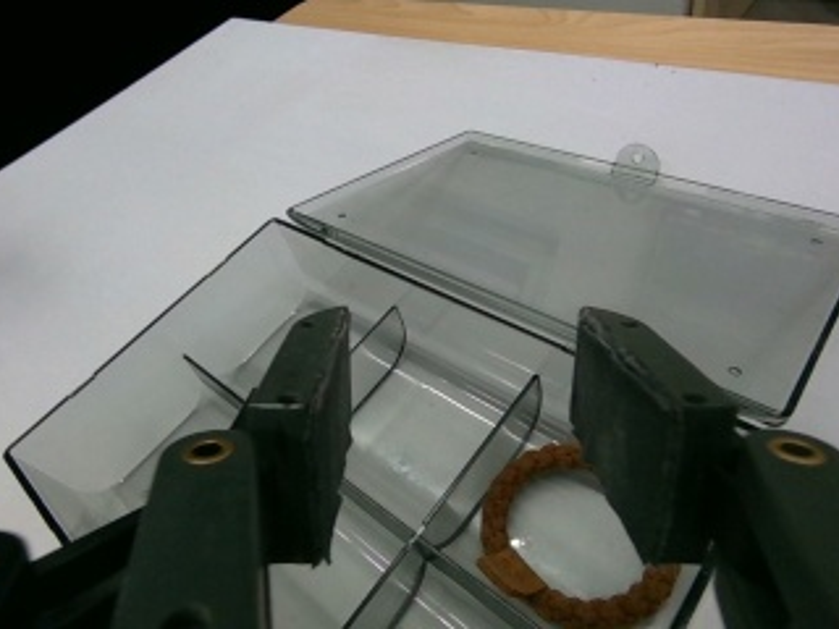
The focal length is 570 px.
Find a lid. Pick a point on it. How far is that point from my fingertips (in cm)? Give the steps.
Where the fingertips would meet: pixel (458, 347), depth ≈ 11.2 cm
Lid: pixel (538, 229), depth ≈ 24.6 cm
Ahead = object depth - fingertip depth = 24.6 - 11.2 = 13.4 cm
Right of the fingertips ≈ 4.5 cm
Down from the fingertips ≈ -4.3 cm
Total distance = √(ahead² + right² + down²) = √(13.4² + 4.5² + (-4.3)²) = 14.8 cm
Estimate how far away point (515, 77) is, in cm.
33.4
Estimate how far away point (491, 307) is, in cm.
16.7
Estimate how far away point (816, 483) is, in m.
0.059
